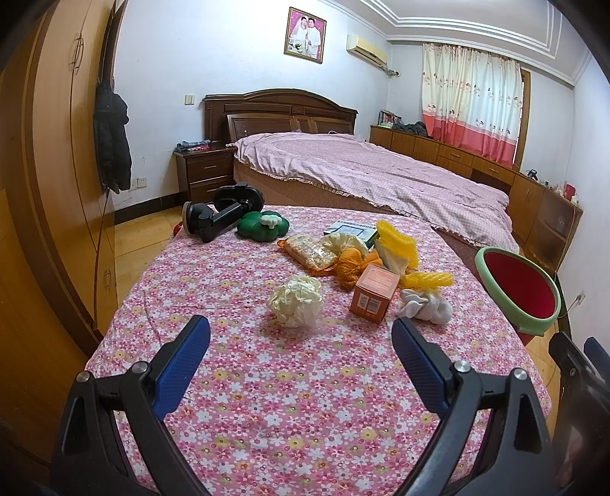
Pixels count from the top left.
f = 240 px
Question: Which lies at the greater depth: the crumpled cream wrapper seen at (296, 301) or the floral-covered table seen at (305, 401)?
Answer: the crumpled cream wrapper

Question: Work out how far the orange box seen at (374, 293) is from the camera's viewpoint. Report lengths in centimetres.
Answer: 24.5 centimetres

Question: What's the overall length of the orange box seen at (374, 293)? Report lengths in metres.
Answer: 0.066 metres

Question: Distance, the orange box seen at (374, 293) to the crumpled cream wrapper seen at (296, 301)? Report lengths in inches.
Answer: 3.4 inches

